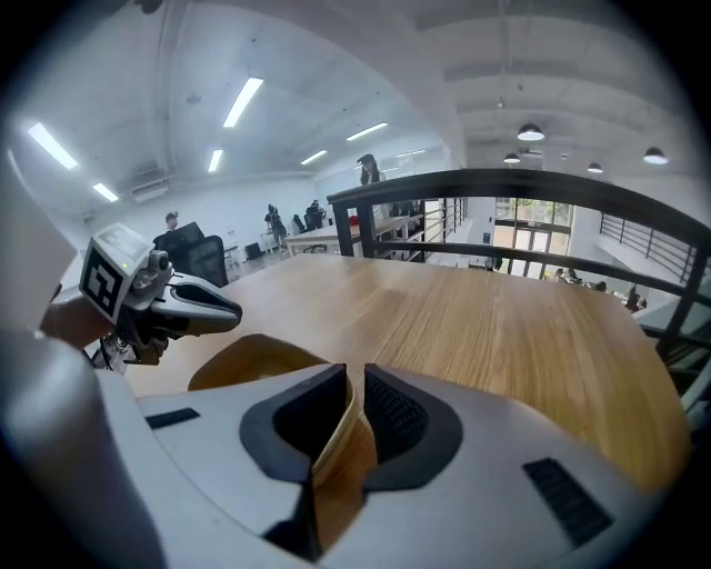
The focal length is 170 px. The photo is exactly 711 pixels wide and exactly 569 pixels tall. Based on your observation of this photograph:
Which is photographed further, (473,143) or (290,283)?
(473,143)

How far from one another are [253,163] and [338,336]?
261.80 inches

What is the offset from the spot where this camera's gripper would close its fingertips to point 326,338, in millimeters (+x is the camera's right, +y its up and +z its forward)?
(-37, -40, 156)

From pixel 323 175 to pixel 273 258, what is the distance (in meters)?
3.569

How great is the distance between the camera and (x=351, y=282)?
437 mm

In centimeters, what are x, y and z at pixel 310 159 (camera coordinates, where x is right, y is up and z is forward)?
(-152.2, 436.9, 513.9)

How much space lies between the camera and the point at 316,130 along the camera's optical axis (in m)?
3.937

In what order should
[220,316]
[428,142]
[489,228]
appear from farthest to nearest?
[489,228], [428,142], [220,316]

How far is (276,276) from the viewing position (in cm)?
59.8

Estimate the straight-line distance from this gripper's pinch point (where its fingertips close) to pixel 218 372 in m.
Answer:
0.160

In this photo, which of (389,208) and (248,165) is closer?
(389,208)

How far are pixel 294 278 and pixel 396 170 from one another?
5.339 m

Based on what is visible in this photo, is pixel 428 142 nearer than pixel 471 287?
No

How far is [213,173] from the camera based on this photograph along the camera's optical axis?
368.4 cm

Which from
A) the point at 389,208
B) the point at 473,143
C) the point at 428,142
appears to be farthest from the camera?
the point at 473,143

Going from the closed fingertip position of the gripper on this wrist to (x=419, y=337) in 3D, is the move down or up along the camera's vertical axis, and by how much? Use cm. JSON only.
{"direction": "down", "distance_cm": 2.9}

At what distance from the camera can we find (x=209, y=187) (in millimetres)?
3748

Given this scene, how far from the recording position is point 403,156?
4120 mm

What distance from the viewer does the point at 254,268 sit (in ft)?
13.601

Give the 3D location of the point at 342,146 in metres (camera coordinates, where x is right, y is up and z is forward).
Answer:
(-0.342, 4.494, 4.678)

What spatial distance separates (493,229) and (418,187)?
781.6cm

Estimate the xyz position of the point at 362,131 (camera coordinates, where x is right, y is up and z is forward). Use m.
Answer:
(0.245, 3.785, 3.401)

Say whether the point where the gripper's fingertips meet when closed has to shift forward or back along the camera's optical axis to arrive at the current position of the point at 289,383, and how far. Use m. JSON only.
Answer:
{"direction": "back", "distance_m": 0.031}

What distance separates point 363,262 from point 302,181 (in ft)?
22.752

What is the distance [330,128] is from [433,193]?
221.39 inches

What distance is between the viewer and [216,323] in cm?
15.8

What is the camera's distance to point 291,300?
0.401 m
